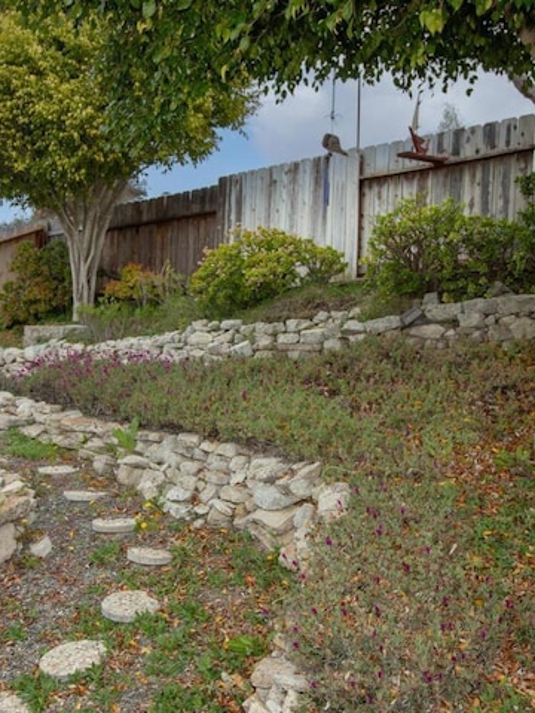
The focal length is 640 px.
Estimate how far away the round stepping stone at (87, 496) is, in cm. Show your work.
Edge pixels: (62, 494), (105, 497)
Real size: about 30.2 cm
Size in the image = sqrt((105 - 62)^2 + (497 - 494)^2) = 43 px
Depth = focal length * real size / size in the image = 640 * 30.2 / 43 = 449.5 cm
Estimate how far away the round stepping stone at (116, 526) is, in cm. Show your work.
Edge pixels: (91, 526), (136, 525)
Real size: about 28.7 cm
Size in the image = sqrt((136 - 91)^2 + (526 - 525)^2) = 45 px
Depth = focal length * real size / size in the image = 640 * 28.7 / 45 = 408.2 cm
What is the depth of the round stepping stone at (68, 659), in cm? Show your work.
Edge pixels: (39, 669), (105, 646)
Real size: about 31.4 cm
Size in the image = sqrt((105 - 39)^2 + (669 - 646)^2) = 70 px
Depth = focal length * real size / size in the image = 640 * 31.4 / 70 = 287.1 cm
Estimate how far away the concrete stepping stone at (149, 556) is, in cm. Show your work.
Edge pixels: (126, 554), (172, 559)
Real size: about 26.4 cm
Size in the image = sqrt((172 - 126)^2 + (559 - 554)^2) = 46 px
Depth = focal length * real size / size in the image = 640 * 26.4 / 46 = 367.3 cm
